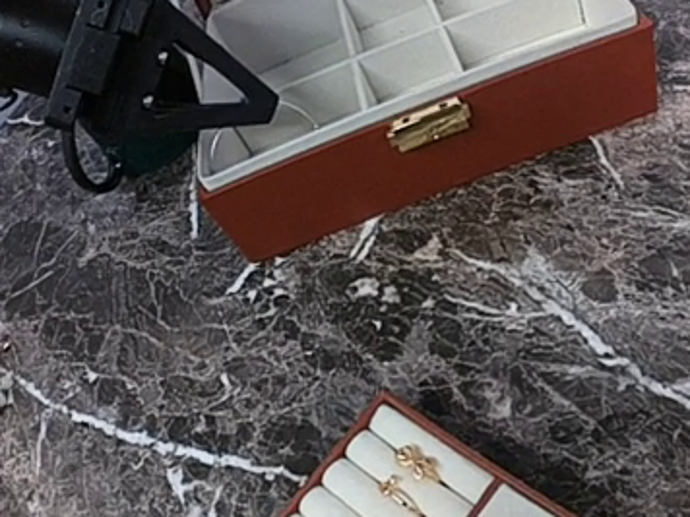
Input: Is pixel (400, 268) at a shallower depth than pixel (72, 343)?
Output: yes
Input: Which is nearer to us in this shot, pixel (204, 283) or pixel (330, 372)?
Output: pixel (330, 372)
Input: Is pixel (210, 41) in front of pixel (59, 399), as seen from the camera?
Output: yes
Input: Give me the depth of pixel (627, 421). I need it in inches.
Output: approximately 9.2 inches
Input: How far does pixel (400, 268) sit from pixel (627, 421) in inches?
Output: approximately 5.1 inches
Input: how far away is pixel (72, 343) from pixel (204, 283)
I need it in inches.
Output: approximately 3.9 inches
